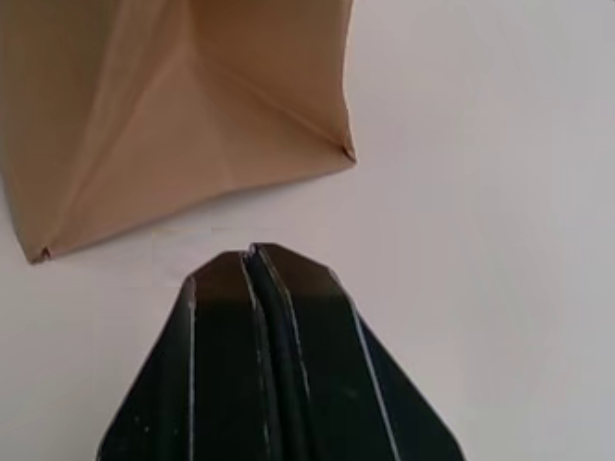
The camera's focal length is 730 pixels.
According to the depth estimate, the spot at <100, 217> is 0.19 metres from the camera.
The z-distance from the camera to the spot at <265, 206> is 0.22 metres.
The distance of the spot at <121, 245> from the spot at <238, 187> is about 0.04 metres.
